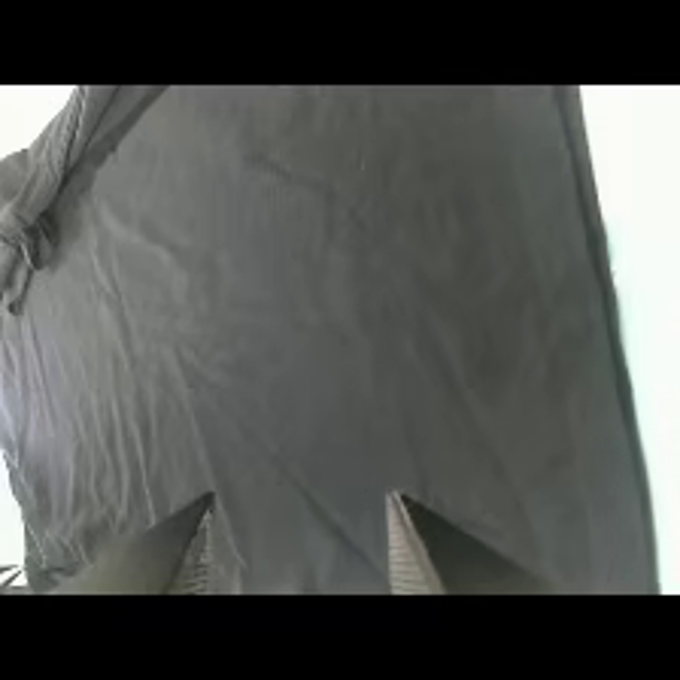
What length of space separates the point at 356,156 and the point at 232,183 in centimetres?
9.0

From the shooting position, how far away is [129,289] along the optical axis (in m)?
0.457

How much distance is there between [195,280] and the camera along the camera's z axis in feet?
1.317

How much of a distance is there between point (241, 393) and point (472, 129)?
0.185 meters

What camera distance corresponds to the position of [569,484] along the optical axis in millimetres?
246

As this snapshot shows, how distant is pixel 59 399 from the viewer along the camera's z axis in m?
0.548

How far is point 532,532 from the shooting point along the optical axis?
0.851ft

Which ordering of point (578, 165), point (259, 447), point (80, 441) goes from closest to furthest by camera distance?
point (578, 165)
point (259, 447)
point (80, 441)

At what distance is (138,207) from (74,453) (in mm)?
201

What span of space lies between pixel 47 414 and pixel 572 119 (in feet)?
1.504

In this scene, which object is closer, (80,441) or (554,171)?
(554,171)

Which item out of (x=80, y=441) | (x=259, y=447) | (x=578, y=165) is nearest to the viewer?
(x=578, y=165)

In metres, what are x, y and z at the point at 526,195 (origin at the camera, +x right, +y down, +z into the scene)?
(0.081, -0.064, 0.244)

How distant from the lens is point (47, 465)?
0.573 meters

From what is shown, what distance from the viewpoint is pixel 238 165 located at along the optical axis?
0.363 meters

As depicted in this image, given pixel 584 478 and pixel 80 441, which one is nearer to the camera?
pixel 584 478

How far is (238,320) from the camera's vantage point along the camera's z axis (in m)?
0.376

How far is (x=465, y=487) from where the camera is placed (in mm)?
280

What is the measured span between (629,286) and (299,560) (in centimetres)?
21.5

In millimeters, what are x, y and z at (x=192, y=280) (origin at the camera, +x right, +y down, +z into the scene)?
(-60, -56, 404)

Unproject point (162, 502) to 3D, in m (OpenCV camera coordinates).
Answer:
(-0.086, 0.081, 0.452)

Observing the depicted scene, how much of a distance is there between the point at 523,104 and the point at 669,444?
0.405 ft

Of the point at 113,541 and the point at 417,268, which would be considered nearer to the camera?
the point at 417,268
